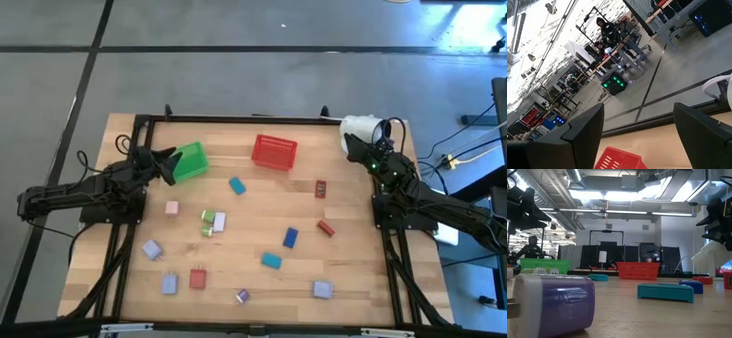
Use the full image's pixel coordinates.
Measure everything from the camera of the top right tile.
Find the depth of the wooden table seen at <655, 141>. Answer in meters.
About 0.359 m.
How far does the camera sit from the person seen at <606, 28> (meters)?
3.427 m or so.
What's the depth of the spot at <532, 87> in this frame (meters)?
4.844 m from the camera.
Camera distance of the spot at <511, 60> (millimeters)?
Looks like 4417 mm.
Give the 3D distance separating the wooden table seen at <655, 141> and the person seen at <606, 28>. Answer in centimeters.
Around 339.0 cm, point to point.
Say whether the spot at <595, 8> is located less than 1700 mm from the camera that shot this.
no
